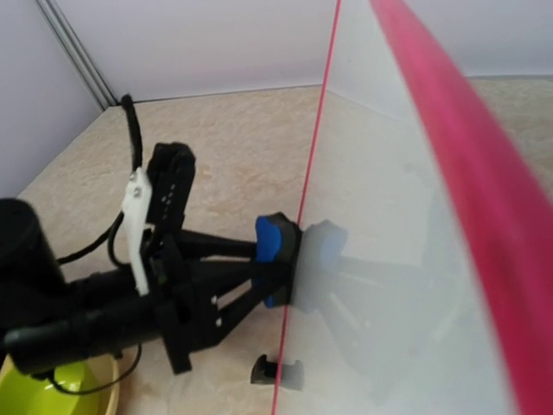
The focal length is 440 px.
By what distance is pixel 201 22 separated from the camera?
2.330ft

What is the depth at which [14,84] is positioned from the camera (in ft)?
2.779

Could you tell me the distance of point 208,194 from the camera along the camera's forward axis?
20.77 inches

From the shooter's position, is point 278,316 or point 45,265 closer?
point 45,265

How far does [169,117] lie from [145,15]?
0.208 m

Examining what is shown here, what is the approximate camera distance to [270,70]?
0.730m

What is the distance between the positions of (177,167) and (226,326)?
0.120 meters

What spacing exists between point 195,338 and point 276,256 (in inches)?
3.25

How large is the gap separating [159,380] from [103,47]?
0.732 meters

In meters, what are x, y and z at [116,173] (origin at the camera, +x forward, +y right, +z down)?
(0.644, -0.236, -0.052)

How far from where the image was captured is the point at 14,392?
374 millimetres

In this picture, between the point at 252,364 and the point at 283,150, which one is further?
the point at 283,150

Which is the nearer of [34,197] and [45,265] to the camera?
[45,265]

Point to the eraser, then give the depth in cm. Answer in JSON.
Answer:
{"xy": [277, 246], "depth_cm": 31.7}

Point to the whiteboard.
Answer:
(389, 259)

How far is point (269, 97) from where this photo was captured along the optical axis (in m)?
0.651

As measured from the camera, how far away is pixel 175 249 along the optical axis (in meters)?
0.292

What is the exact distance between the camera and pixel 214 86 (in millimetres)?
810

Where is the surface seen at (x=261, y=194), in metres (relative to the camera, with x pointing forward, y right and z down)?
(0.494, -0.012, -0.015)
